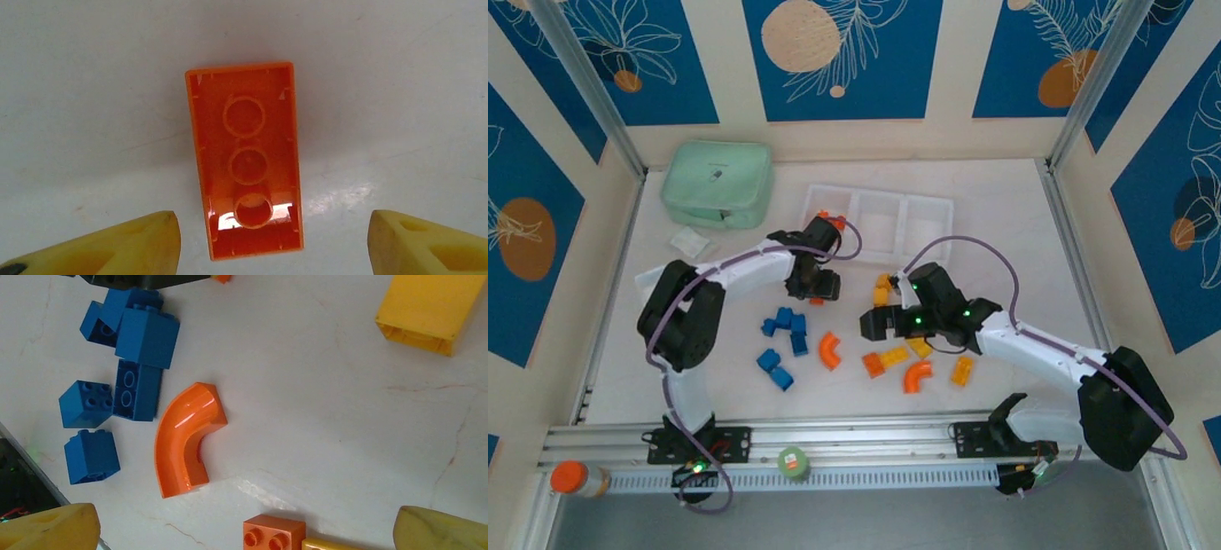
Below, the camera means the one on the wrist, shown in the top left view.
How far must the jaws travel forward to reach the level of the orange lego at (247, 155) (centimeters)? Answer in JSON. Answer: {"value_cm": 1.7}
